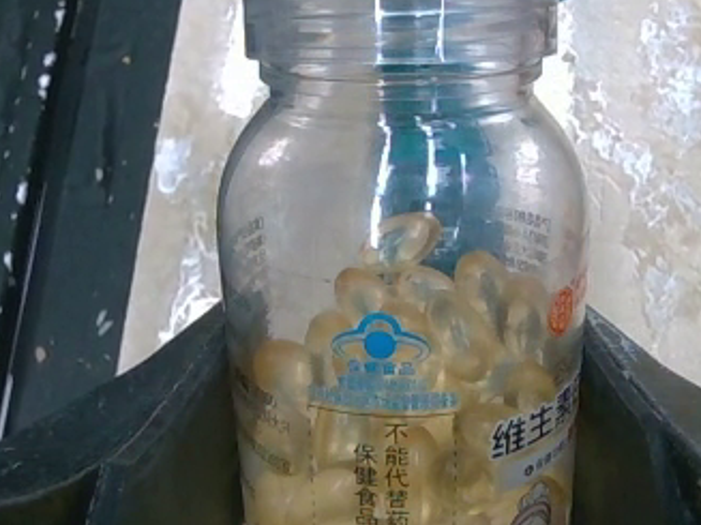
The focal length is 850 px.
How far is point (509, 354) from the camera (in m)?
0.102
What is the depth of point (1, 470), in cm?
7.4
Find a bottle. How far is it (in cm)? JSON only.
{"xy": [404, 193], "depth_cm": 9.7}
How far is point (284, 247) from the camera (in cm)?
10.2
